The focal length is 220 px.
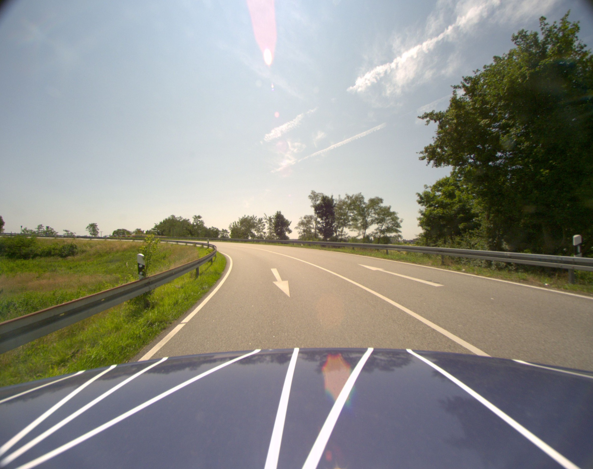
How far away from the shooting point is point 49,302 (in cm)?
1232

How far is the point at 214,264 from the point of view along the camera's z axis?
12545mm

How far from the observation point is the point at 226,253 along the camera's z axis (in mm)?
21025

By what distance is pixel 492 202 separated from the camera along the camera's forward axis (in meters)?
10.2

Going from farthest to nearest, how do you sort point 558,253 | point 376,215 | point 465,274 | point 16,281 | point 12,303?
point 16,281
point 376,215
point 12,303
point 558,253
point 465,274

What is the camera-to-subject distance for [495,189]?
10.1 metres

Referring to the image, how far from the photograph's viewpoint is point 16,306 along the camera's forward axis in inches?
464

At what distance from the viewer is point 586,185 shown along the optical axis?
7.21m

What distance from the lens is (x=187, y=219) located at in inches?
2468

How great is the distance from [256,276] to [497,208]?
11.3 meters

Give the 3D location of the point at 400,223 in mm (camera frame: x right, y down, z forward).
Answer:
(9292, -933, 19528)

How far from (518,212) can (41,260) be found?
6350 centimetres

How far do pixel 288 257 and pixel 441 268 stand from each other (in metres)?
9.50

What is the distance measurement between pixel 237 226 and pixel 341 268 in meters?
47.9

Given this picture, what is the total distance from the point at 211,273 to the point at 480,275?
32.7 ft

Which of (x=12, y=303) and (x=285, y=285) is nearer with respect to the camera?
(x=285, y=285)

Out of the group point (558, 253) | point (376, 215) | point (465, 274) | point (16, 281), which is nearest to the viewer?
point (465, 274)

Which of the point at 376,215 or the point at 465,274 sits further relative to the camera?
the point at 376,215

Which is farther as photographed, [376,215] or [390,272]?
[376,215]

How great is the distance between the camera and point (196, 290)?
22.8 ft

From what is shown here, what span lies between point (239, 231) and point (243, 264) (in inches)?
1556

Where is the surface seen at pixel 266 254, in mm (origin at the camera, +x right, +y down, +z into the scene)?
(-2596, 1740, 18727)

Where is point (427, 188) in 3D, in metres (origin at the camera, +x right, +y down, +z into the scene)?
(15.22, -5.40, 25.63)
